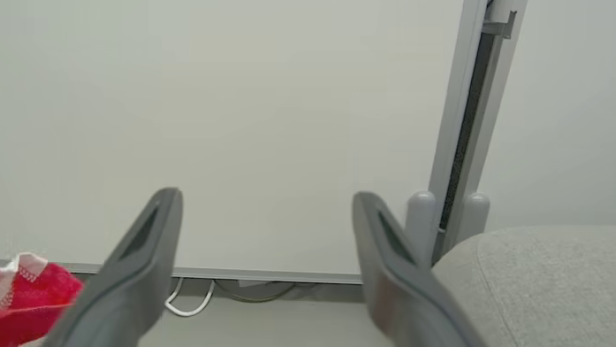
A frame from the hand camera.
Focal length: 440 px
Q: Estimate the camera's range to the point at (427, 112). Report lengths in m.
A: It's 0.615m away.
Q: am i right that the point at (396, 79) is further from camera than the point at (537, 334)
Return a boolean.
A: true
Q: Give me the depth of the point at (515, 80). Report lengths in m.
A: Roughly 0.598m from the viewpoint.
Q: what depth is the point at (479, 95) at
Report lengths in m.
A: Somewhere near 0.613m.
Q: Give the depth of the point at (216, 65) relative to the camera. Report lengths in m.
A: It's about 0.575m away.
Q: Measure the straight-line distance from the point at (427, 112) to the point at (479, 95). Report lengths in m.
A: About 0.074m.
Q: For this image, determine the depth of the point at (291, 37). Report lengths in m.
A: It's 0.564m away.
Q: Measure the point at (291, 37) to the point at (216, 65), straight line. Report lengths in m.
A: It's about 0.106m.
